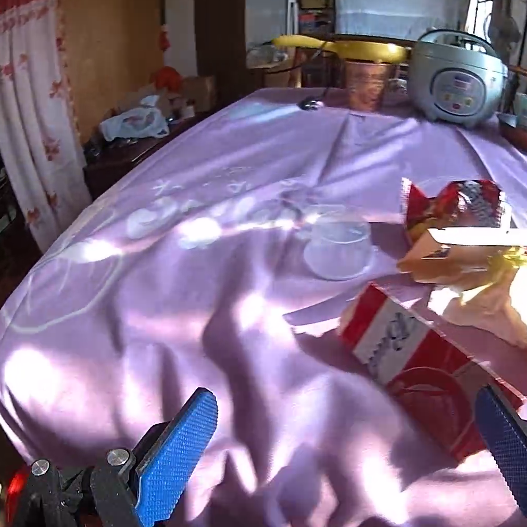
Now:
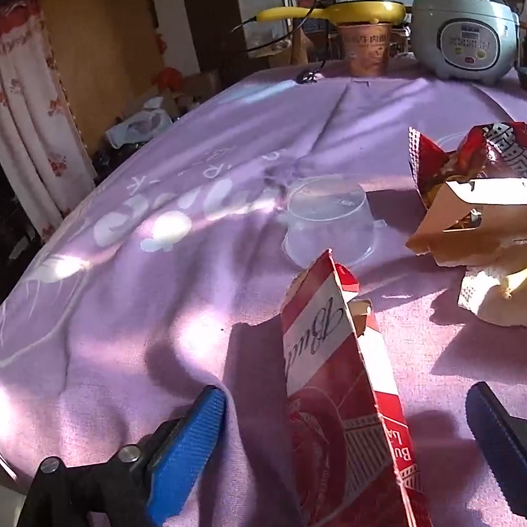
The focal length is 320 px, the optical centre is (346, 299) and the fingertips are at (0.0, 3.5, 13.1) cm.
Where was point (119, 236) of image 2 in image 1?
[150, 231]
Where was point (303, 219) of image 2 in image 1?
[325, 241]
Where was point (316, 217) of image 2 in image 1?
[332, 239]
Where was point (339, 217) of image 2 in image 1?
[350, 242]
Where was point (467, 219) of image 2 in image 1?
[439, 252]
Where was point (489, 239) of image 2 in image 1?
[454, 266]
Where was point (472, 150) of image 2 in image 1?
[448, 199]
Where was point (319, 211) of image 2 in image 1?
[332, 234]
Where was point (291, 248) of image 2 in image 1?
[310, 260]
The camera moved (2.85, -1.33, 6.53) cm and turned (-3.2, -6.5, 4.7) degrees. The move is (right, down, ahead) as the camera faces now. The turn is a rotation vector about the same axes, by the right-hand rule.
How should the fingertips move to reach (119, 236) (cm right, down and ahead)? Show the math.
Same point in image 1: (150, 231)
Lens distortion: too large to triangulate
Depth ≈ 21.8 cm
Right of the camera ≈ -19.3 cm
Down from the camera ≈ -5.3 cm
From the fingertips = (right, down, depth) - fingertips = (-19.3, -5.3, 21.8) - (0.0, 3.5, 13.1) = (-19.3, -8.8, 8.7) cm
Between the fingers? no
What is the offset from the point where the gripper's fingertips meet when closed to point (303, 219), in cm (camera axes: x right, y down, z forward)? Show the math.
Same point in image 1: (325, 241)
Lens distortion: small
With the camera's turn undone = (325, 241) rotated by (3.2, 6.5, -4.7) degrees = (356, 223)
Parallax in x = 356 - 303 = 53 px
Pixels from centre = 356 - 346 = 10 px
Depth = (focal length · move right - pixels from centre · move ahead) / parallax = (320 · 2.85 - 10 · 6.53) / 53 = (912 - 65.3) / 53 = 846.7 / 53 = 16.0 cm
Right of the camera = (x - centre x) · depth / focal length = (303 - 346) · 16.0 / 320 = -2.1 cm
Down from the camera = (y - centre y) · depth / focal length = (219 - 299) · 16.0 / 320 = -4.0 cm
From the fingertips = (right, down, depth) - fingertips = (-2.1, -4.0, 16.0) - (0.0, 3.5, 13.1) = (-2.1, -7.5, 2.9) cm
Between the fingers? no
